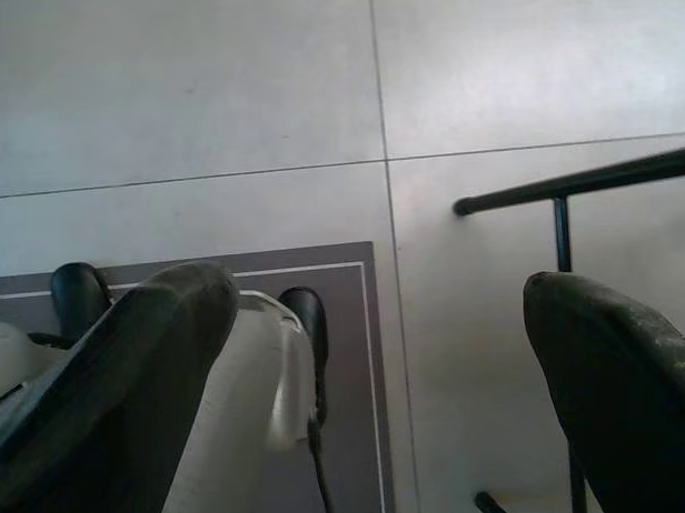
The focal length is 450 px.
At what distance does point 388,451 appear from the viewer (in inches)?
25.71

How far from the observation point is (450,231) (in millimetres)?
627

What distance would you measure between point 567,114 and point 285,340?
20.59 inches

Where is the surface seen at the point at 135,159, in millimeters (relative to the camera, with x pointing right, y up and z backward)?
(-282, 132, -610)

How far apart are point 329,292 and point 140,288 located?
56.4cm

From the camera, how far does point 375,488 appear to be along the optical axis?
65.6 centimetres

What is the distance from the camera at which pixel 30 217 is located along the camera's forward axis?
0.627 metres

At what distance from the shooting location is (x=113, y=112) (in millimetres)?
606

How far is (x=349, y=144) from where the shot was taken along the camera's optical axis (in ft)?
1.992

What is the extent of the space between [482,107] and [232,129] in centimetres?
33.9

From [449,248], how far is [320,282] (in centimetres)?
18.7

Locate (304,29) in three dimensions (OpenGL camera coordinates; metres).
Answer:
(-0.051, 0.302, -0.594)

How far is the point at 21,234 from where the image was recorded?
62.9 centimetres

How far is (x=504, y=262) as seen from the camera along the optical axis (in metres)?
0.625

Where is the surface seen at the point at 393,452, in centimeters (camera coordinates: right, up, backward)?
(7.3, -28.5, -65.3)

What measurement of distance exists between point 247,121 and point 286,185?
0.100 m

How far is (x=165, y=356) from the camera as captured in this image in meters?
0.069

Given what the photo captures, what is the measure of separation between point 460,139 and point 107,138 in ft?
1.578
